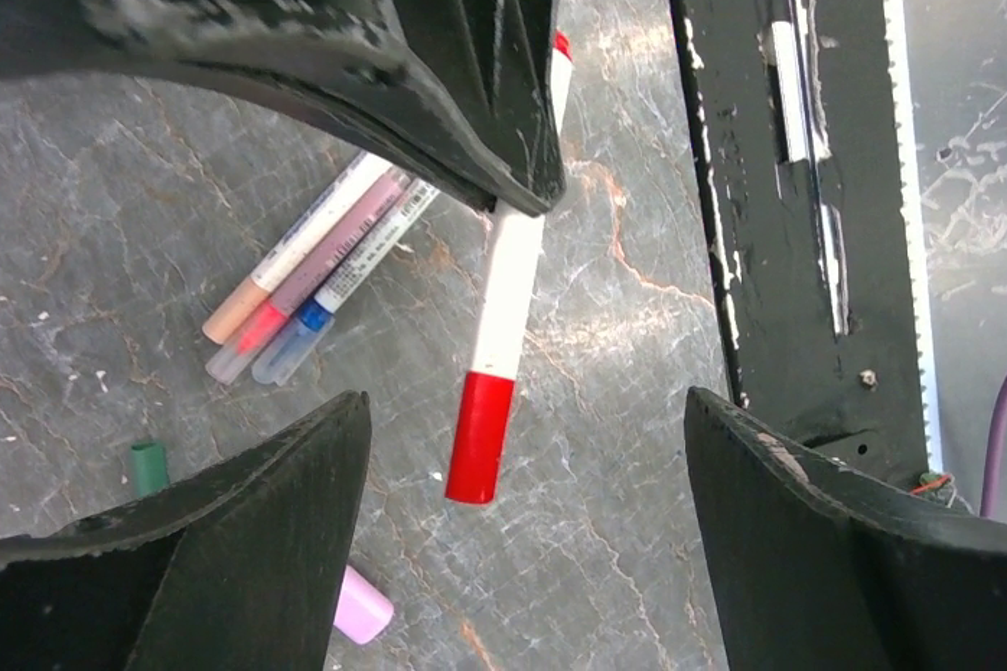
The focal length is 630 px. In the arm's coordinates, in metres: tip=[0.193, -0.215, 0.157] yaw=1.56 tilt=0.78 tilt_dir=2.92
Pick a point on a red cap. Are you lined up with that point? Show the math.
Red cap: at (486, 390)
Going straight down, the gripper lands at: (522, 401)
Gap right in the image: about -0.009 m
Gap up in the image: about 0.004 m
Image right, in the arm's axes = (cos(yaw), sin(yaw)) = (cos(1.56), sin(1.56)) = (0.011, 1.000)
Image up, in the arm's axes = (-sin(yaw), cos(yaw)) = (-1.000, 0.011)
Move = gap right * image right + gap up * image up = -0.009 * (0.011, 1.000) + 0.004 * (-1.000, 0.011) = (-0.004, -0.009) m
Goal = tip + move = (0.193, -0.215) + (-0.004, -0.009) = (0.189, -0.224) m
Distance to move = sqrt((-0.004)^2 + (-0.009)^2) = 0.010 m
Lined up (within 0.02 m)? 0.010 < 0.02, so yes
